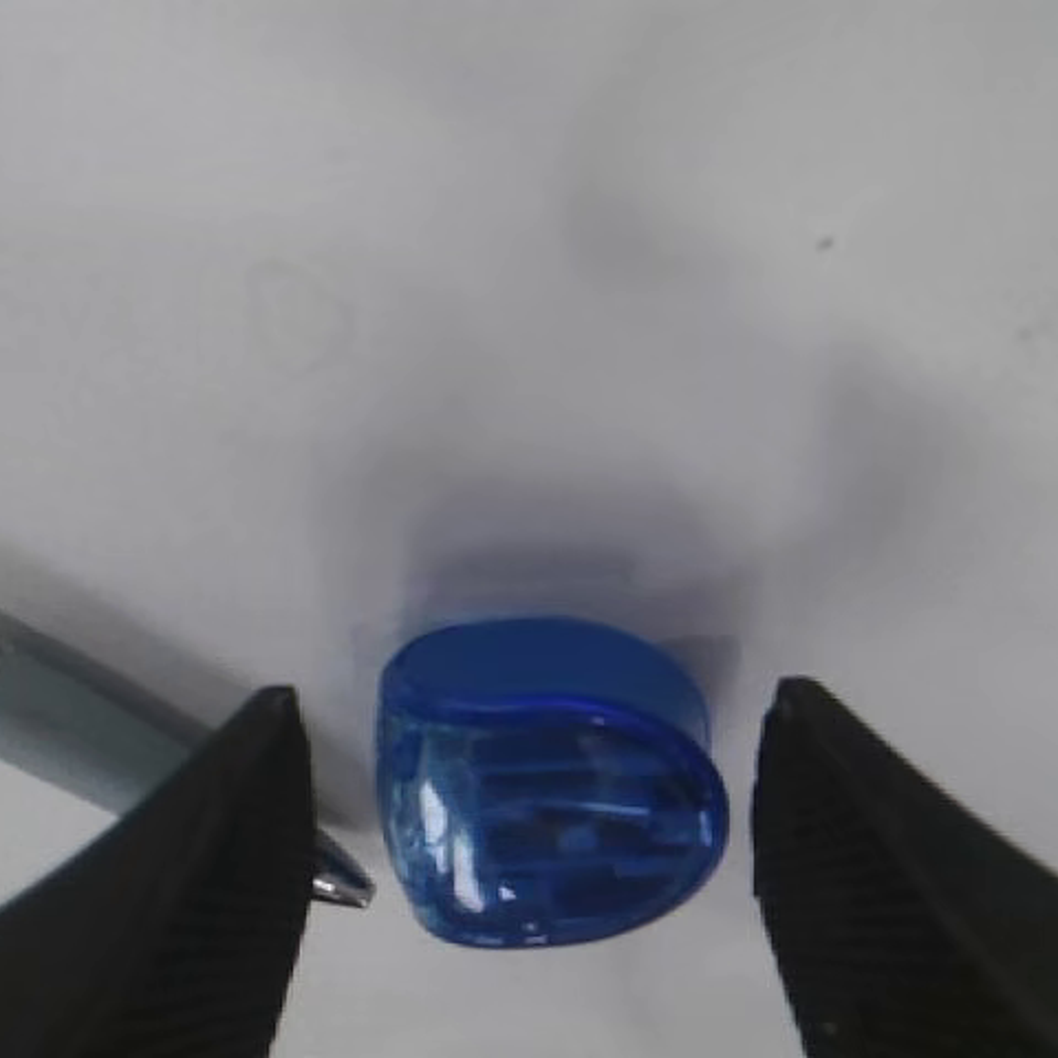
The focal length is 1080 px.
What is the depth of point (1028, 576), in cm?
12.9
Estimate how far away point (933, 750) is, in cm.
13.9
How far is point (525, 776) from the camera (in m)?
0.120
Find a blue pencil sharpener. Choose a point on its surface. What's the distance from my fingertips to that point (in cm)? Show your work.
Where the fingertips would meet: pixel (527, 714), depth ≈ 12.1 cm
Blue pencil sharpener: pixel (547, 781), depth ≈ 12.1 cm
Ahead = object depth − fingertip depth = 12.1 − 12.1 = 0.0 cm
Right of the fingertips ≈ 0.2 cm
Down from the fingertips ≈ 0.7 cm
Straight-line distance = √(ahead² + right² + down²) = √(0.0² + 0.2² + 0.7²) = 0.7 cm
